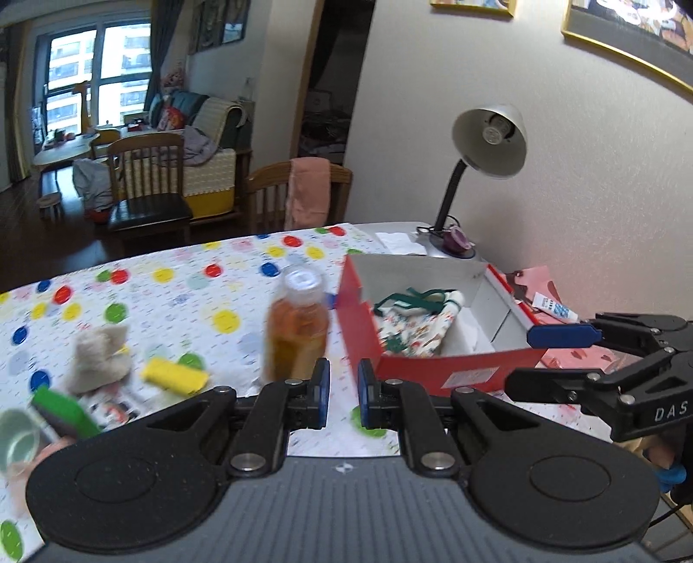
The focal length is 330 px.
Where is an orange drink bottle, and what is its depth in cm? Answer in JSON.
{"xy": [298, 328], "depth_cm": 29.0}
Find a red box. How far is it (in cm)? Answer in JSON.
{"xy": [419, 372], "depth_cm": 35.5}
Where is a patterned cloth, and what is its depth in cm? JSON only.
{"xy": [412, 325], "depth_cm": 47.8}
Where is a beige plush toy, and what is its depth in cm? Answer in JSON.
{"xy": [100, 357], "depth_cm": 26.3}
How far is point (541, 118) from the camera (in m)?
0.613
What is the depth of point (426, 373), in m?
0.360
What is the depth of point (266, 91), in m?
1.767
